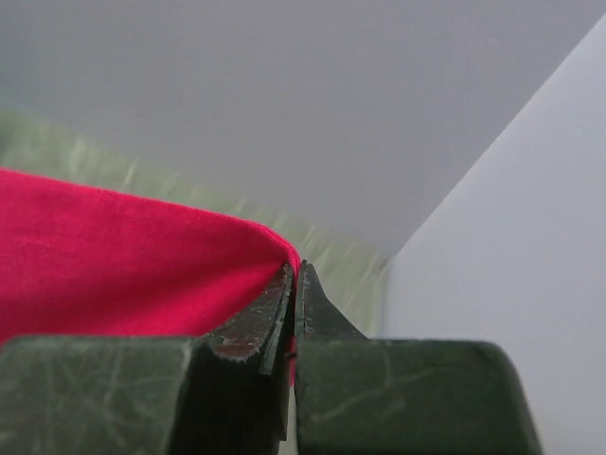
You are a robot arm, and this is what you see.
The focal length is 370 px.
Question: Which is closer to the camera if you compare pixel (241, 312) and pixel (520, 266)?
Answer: pixel (241, 312)

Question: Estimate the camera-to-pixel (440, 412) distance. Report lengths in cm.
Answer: 3.0

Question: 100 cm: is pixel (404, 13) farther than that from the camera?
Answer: no

